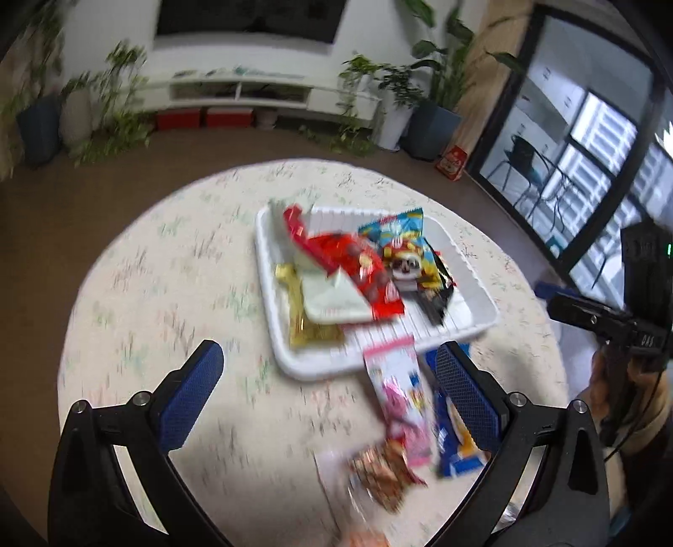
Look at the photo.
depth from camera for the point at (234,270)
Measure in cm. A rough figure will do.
About 26 cm.

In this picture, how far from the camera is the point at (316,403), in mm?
About 192 mm.

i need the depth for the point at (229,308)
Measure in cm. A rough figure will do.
About 23 cm.

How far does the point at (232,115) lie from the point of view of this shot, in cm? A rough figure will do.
About 151 cm.

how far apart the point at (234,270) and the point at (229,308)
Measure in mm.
About 47 mm.

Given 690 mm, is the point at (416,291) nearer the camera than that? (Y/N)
Y.

